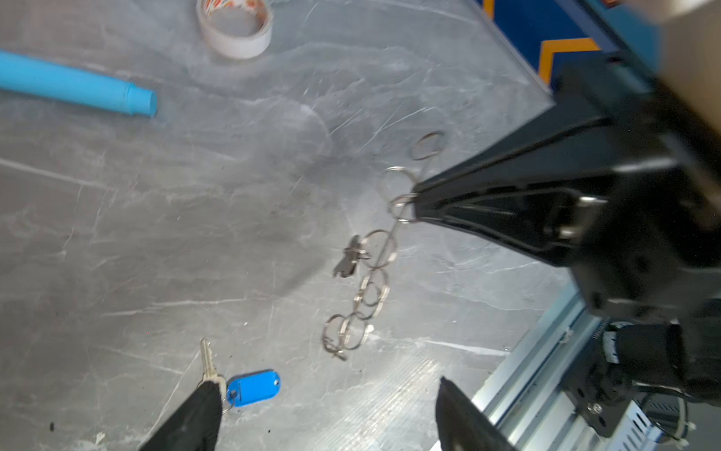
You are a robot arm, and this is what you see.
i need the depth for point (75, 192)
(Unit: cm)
Roughly 26.1 cm
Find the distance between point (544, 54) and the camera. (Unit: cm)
Roughly 60.2 cm
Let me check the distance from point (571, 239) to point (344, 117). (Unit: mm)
Roughly 307 mm
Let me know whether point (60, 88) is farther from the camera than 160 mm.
Yes
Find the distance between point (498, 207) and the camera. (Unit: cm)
Roughly 16.4 cm
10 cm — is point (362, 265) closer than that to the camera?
No
